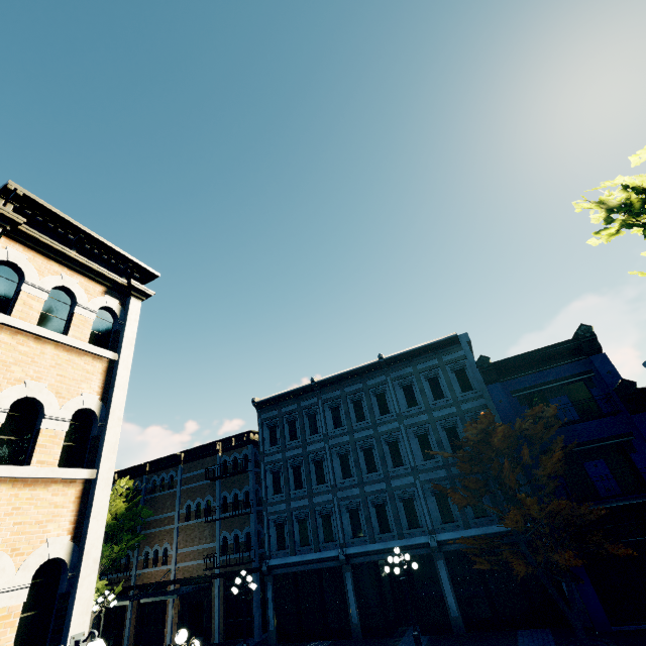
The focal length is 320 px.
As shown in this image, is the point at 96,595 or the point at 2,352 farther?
the point at 96,595

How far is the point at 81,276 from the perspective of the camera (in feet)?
24.6

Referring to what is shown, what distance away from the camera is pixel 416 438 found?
18.6m

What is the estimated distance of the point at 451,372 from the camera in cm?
1925

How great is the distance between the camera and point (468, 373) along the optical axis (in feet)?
61.7

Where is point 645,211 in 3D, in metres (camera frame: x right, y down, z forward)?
(6.15, -2.13, 6.16)

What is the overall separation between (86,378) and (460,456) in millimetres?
15850

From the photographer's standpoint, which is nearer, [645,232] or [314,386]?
[645,232]

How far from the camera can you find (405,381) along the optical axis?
2020 cm

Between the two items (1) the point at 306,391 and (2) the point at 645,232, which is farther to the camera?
(1) the point at 306,391

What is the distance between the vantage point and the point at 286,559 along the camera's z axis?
1877cm

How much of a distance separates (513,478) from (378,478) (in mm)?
7456

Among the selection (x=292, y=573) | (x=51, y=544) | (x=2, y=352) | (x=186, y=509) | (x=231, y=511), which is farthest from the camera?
(x=186, y=509)

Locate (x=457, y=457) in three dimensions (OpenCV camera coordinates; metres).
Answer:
(6.71, 6.71, 16.08)

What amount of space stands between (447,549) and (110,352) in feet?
56.6

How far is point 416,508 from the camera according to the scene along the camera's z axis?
1722 centimetres

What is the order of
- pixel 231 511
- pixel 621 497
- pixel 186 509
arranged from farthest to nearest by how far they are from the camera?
1. pixel 186 509
2. pixel 231 511
3. pixel 621 497

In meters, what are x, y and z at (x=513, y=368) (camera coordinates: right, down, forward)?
(10.24, 2.47, 17.39)

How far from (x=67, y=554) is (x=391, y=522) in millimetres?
15997

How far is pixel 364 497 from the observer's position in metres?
18.4

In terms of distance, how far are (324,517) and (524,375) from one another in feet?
45.4

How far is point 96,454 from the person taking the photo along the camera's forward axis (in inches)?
253

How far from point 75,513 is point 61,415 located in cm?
176
